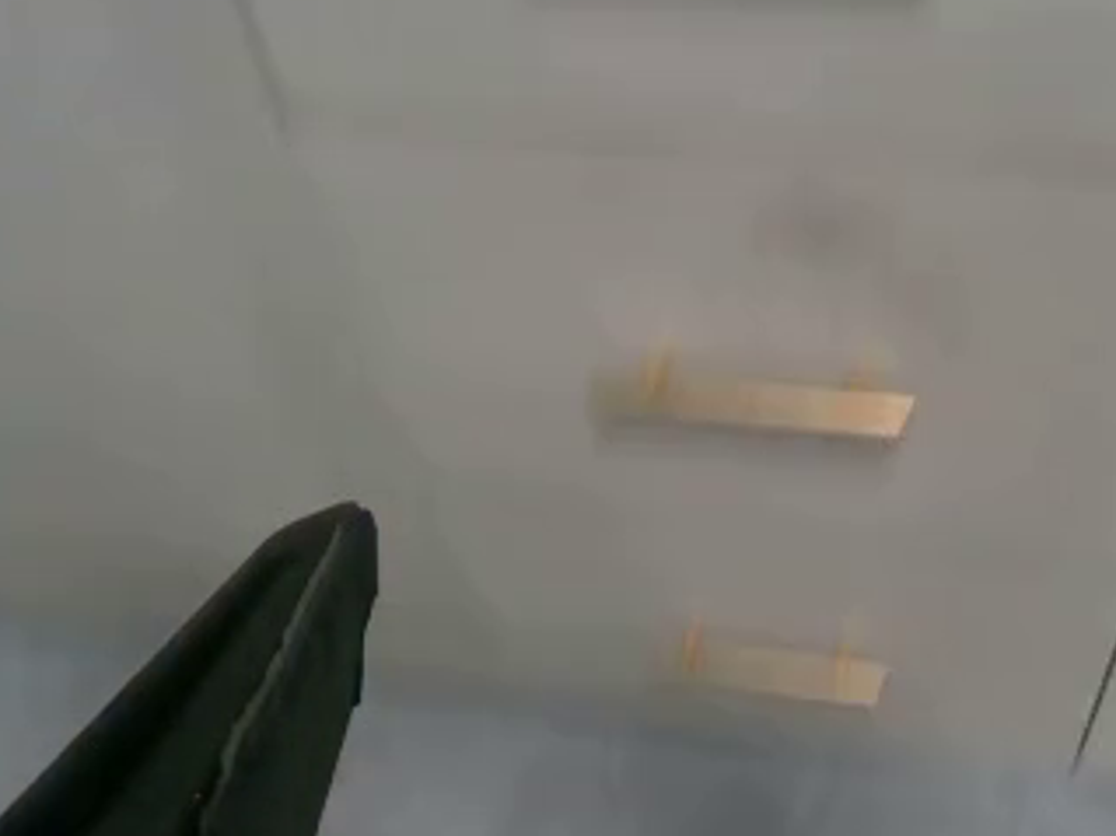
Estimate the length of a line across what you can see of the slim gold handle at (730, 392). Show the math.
Real span ≈ 15.3 cm
Opposite edges: (607, 381), (910, 410)
Span in the image = √((910 - 607)² + (410 - 381)²) = 304 px
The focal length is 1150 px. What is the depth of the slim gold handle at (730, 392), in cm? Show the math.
Depth = focal length · real span / span in the image = 1150 · 15.3 / 304 = 57.9 cm
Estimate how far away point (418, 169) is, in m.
0.498
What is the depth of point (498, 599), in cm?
77.3
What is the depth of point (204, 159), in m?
0.517
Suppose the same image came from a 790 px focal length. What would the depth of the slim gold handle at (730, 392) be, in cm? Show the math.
Depth = focal length · real span / span in the image = 790 · 15.3 / 304 = 39.8 cm
